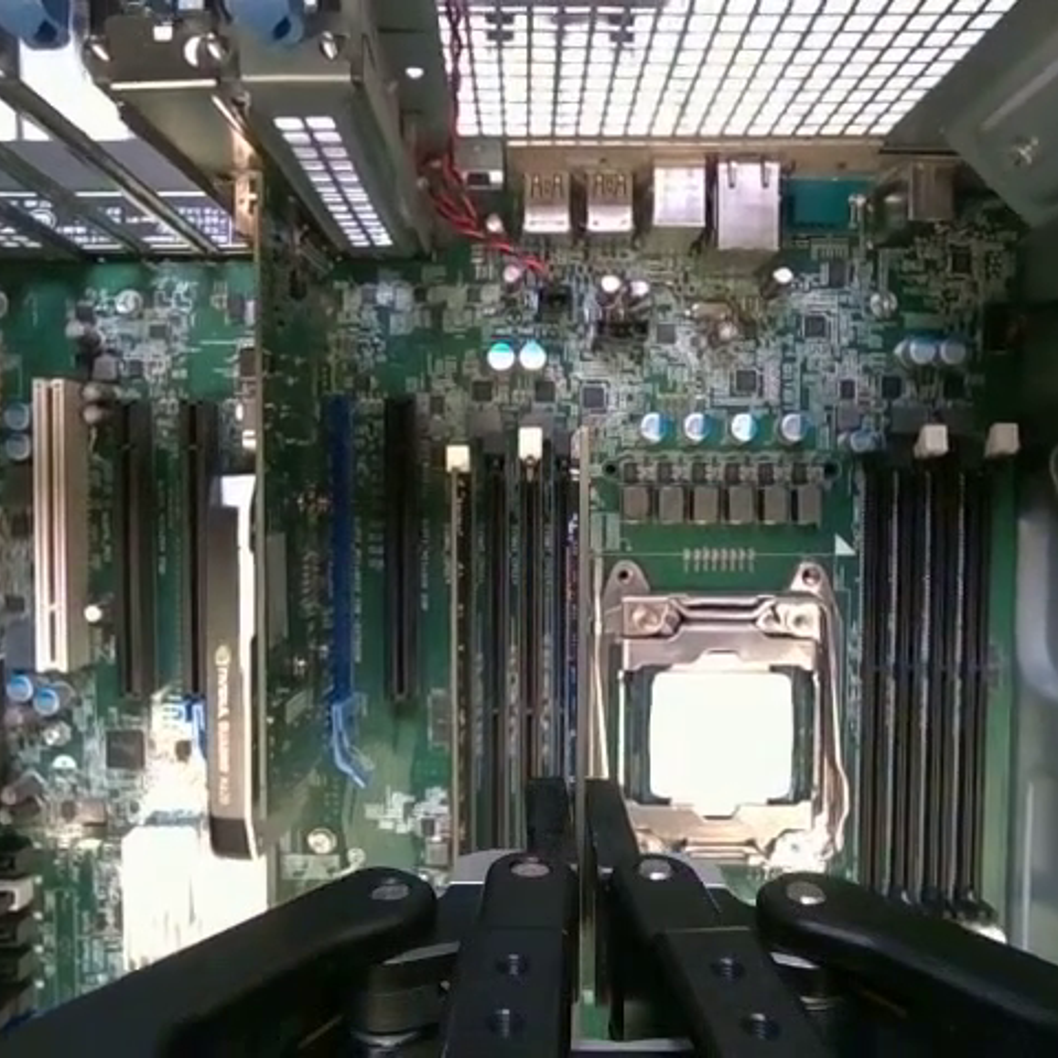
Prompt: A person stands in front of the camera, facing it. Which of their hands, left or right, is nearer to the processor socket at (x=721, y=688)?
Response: Left.

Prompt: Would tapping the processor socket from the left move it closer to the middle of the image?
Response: No.

